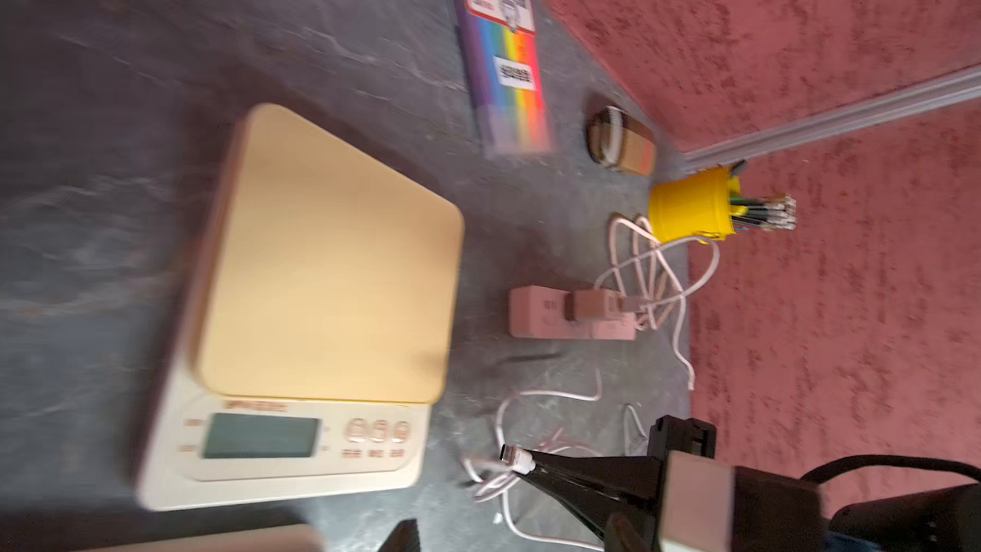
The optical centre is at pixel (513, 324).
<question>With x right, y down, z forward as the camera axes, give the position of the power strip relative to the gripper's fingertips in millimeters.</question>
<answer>46, -57, 261</answer>
